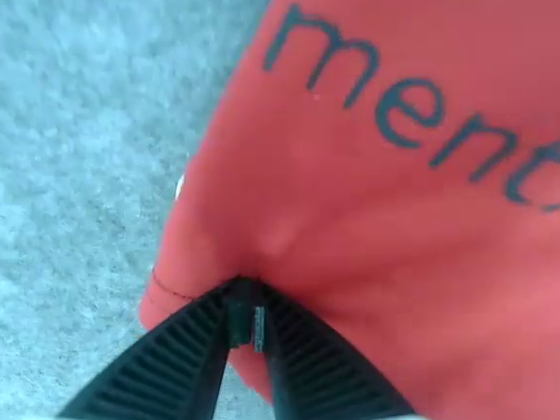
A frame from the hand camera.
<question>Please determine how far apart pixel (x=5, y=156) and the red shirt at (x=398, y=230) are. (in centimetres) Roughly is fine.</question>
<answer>Approx. 12 cm</answer>
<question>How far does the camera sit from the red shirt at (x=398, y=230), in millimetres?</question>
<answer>Approx. 121 mm</answer>
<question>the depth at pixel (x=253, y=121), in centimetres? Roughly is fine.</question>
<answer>Approx. 11 cm</answer>
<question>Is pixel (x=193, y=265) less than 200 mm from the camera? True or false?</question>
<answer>True</answer>
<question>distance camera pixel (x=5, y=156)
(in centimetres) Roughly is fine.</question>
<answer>Approx. 14 cm</answer>
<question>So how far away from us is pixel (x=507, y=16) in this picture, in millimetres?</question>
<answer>Approx. 101 mm</answer>
